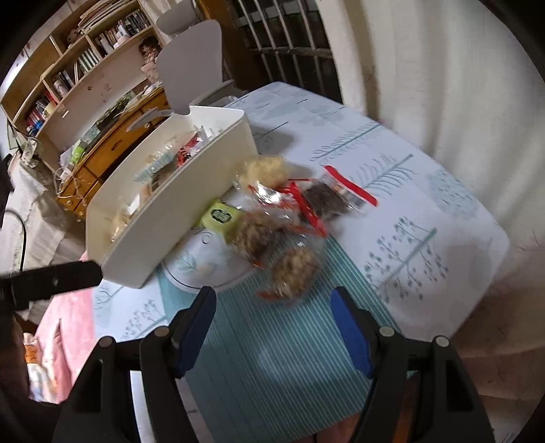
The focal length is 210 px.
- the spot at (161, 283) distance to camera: 26.4 centimetres
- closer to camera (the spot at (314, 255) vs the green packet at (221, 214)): the spot at (314, 255)
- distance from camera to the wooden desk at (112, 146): 88.7 centimetres
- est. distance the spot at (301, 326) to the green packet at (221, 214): 16.8 centimetres
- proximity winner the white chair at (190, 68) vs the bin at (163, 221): the bin
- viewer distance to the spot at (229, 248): 25.7 centimetres
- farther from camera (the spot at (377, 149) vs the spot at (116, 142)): the spot at (116, 142)
